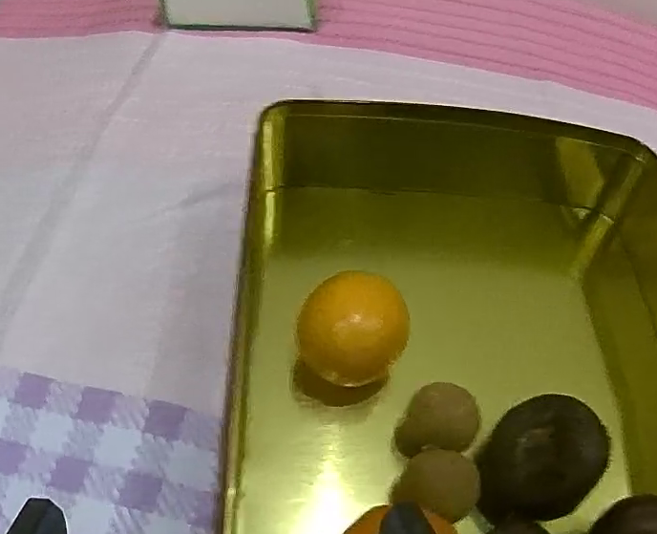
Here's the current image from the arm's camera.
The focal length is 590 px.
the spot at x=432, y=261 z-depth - 23.4 centimetres
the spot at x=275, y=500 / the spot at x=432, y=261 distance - 11.3 centimetres
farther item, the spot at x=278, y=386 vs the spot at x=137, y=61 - The spot at x=137, y=61
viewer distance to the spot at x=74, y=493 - 16.4 centimetres
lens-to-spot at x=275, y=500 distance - 17.0 centimetres
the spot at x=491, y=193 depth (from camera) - 25.6 centimetres
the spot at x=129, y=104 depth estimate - 28.9 centimetres
